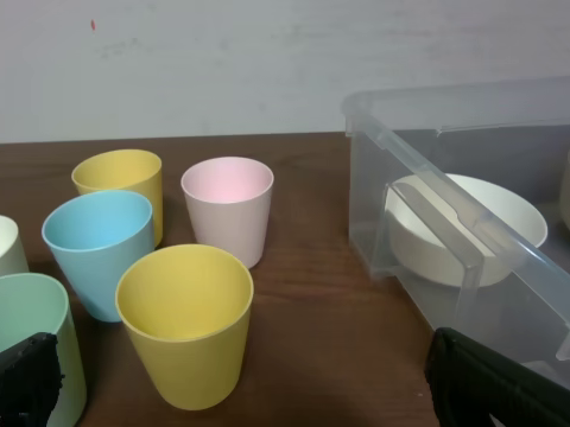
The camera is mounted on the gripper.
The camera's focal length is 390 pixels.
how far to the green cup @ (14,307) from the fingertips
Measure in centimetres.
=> 19.3 centimeters from the fingertips.
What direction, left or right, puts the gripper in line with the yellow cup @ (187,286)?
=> Looks like left.
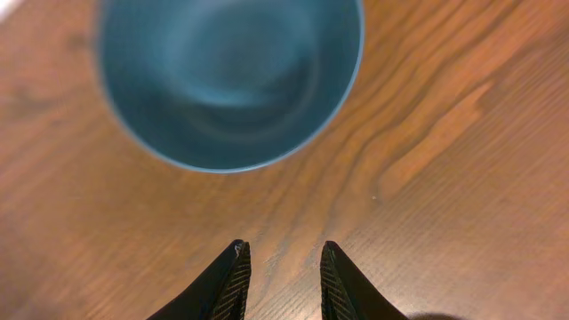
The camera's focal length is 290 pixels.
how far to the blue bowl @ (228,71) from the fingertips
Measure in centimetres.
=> 18.2 centimeters from the fingertips.
